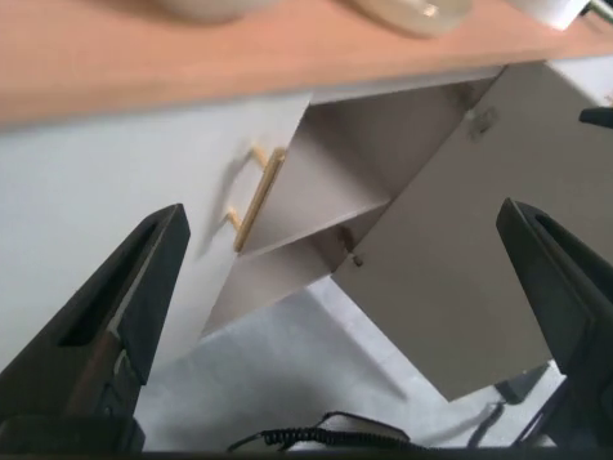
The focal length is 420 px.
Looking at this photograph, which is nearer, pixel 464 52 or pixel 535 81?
pixel 464 52

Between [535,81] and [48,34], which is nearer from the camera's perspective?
[48,34]

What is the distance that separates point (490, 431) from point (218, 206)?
3.339 feet

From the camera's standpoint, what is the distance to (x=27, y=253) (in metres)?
0.319

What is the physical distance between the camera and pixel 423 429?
3.420 ft

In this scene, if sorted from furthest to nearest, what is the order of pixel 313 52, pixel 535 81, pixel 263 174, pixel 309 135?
pixel 309 135, pixel 535 81, pixel 263 174, pixel 313 52

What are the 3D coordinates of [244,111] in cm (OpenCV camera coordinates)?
(-4.8, -9.2, 32.9)

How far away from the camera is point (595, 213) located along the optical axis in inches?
22.70

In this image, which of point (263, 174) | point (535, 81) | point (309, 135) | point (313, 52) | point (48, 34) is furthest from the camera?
point (309, 135)

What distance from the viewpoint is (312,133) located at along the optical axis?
0.817 m

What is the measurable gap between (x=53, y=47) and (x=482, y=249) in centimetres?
69.9

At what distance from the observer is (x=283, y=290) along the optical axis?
97.8cm

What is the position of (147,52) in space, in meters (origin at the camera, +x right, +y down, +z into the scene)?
(-0.089, -0.099, 0.237)

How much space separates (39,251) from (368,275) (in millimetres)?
754

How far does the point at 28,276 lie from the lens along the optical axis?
34.2cm

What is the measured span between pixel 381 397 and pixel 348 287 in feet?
0.941

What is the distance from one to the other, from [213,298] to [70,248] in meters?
0.346

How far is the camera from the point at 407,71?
0.365 meters

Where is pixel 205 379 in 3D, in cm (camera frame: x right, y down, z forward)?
(-21.4, 31.7, 89.2)

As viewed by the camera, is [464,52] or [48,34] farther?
[464,52]

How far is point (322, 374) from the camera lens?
1.013 m

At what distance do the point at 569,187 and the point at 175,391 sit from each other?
2.609ft

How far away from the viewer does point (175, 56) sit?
0.801 feet
